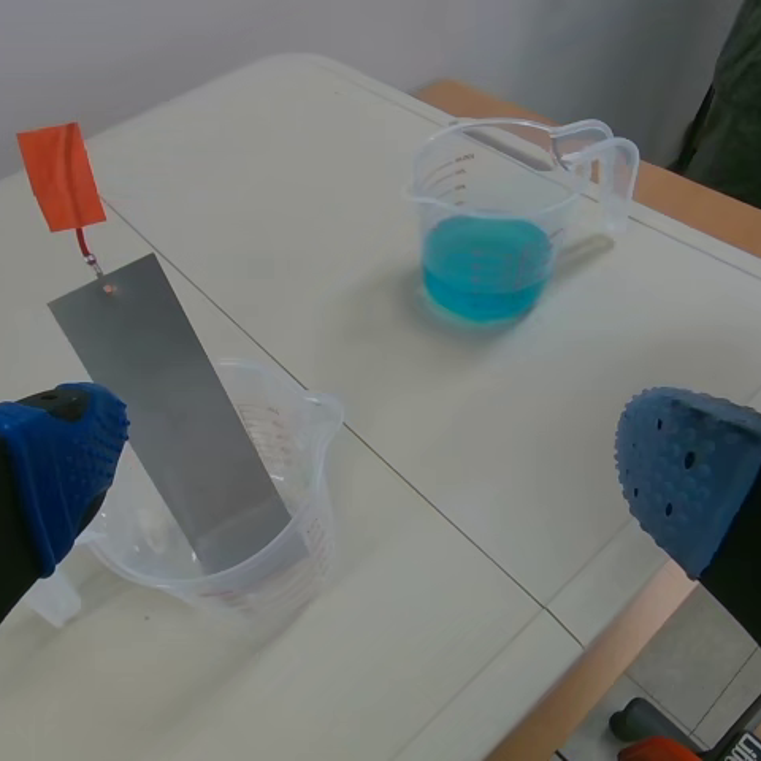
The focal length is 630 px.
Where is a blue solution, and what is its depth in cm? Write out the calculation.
Position in the image: (487, 268)
Edge pixels: (424, 265), (549, 273)
Apparent size = √((549 − 424)² + (273 − 265)²) = 125 px
Real size ≈ 7.1 cm
Depth = focal length × real size ÷ apparent size = 630 × 7.1 ÷ 125 = 35.8 cm
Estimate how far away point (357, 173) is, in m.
0.481
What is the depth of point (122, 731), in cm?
25.4
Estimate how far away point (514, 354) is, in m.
0.355
